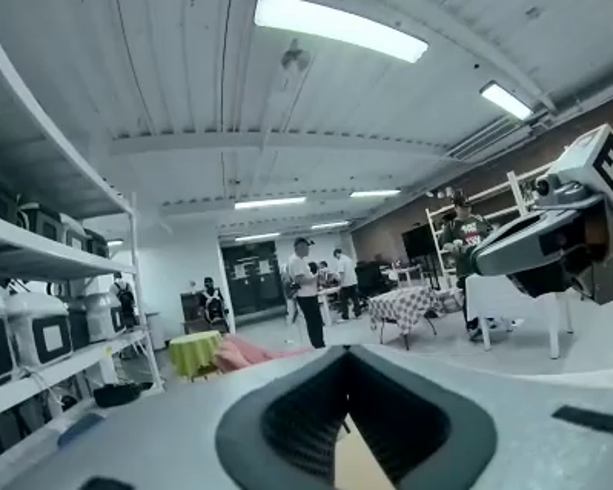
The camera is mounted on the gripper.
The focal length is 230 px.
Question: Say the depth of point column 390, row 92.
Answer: 216.4 centimetres

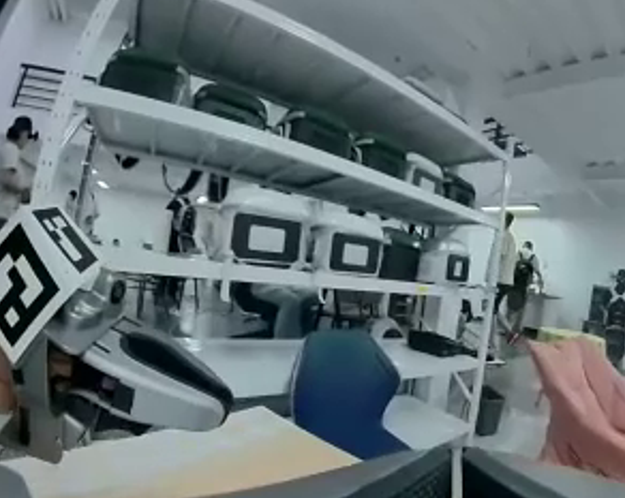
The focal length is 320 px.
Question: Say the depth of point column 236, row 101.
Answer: 132.9 centimetres

